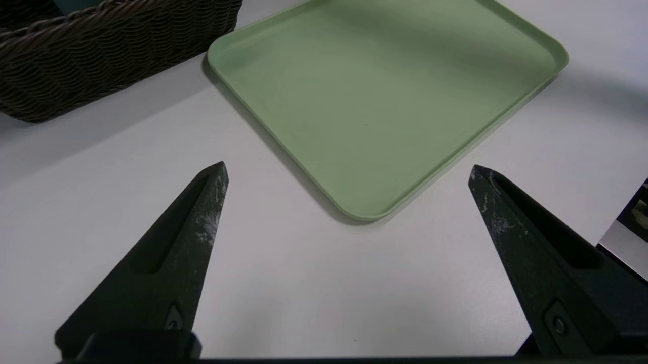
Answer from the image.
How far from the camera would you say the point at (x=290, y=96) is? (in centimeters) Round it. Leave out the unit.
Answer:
35
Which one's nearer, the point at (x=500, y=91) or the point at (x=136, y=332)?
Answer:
point at (x=136, y=332)
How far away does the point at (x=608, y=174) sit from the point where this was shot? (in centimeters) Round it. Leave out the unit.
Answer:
34
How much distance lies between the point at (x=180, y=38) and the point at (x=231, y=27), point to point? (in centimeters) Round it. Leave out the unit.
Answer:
7
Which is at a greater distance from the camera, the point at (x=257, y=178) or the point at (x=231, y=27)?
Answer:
point at (x=231, y=27)
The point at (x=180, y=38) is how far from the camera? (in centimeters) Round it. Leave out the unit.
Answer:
33
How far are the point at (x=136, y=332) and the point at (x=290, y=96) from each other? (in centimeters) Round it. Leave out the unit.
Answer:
31
